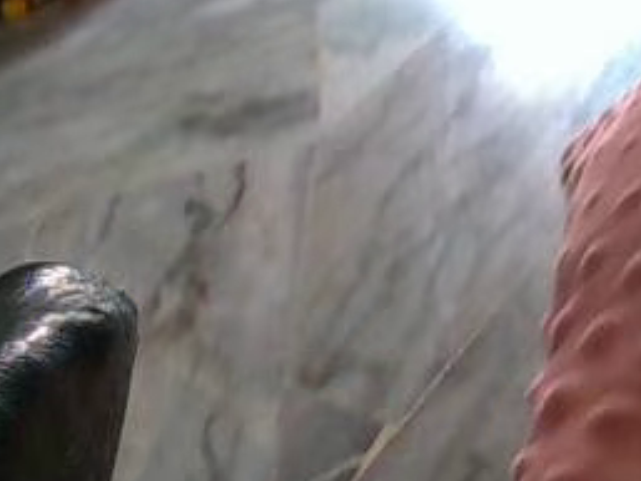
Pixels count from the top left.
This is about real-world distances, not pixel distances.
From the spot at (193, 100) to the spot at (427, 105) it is 31.9 cm.
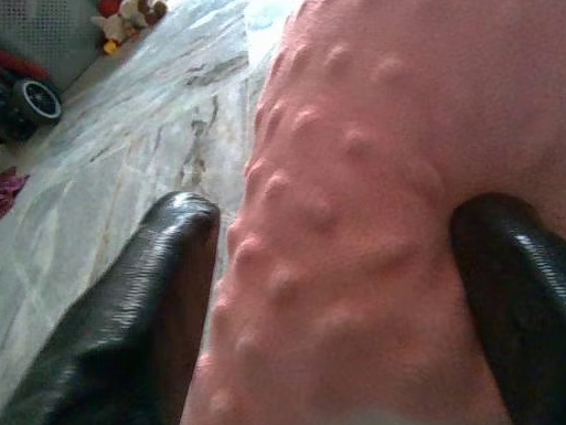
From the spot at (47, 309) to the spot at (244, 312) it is 87.2 cm.
